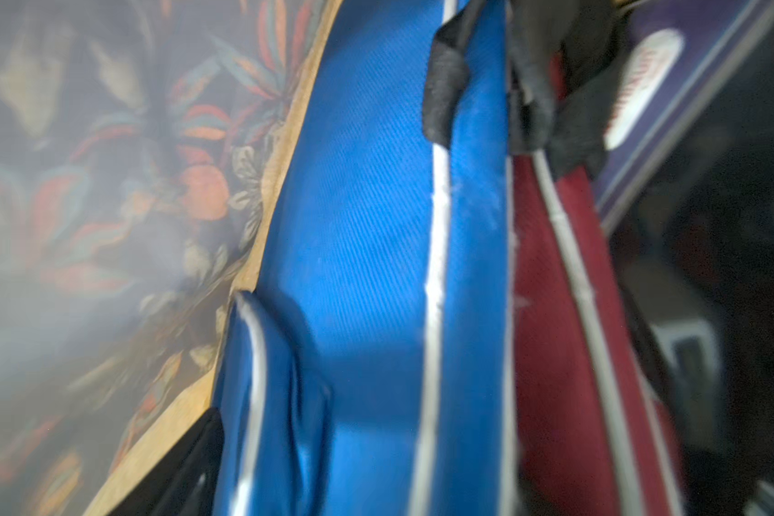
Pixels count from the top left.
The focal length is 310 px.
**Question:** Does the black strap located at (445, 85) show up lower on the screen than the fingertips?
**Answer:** No.

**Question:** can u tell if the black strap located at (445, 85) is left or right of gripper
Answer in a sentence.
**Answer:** Horizontally, the black strap located at (445, 85) is offset from the gripper to the right.

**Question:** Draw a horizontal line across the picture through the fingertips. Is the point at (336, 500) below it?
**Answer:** Yes.

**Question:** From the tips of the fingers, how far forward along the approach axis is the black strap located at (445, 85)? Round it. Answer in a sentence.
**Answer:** To be level with the black strap located at (445, 85), the gripper must still advance 1 in.

